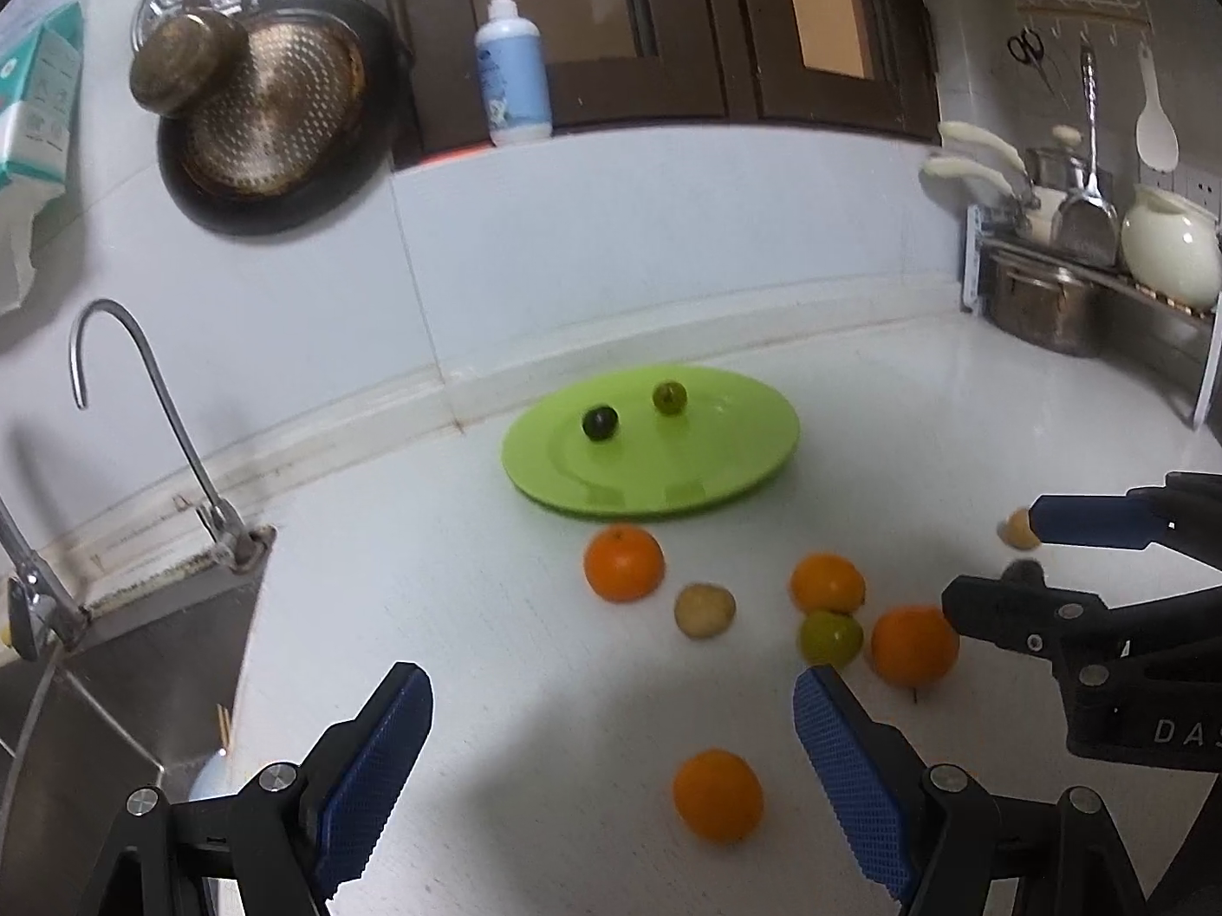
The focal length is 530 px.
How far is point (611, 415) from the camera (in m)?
0.398
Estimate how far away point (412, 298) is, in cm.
41.7
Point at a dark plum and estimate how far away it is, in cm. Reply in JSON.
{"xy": [600, 423], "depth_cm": 39.5}
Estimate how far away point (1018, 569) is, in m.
0.215
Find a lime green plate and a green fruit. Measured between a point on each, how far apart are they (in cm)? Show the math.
Lime green plate: at (732, 477), depth ≈ 32.8 cm
Green fruit: at (669, 397), depth ≈ 41.4 cm
Difference across the image ≈ 7.8 cm
Depth difference = 41.4 − 32.8 = 8.6 cm
Distance = √(difference across the image² + depth difference²) = √(7.8² + 8.6²) = 11.6 cm
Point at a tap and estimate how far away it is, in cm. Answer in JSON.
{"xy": [172, 424], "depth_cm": 30.3}
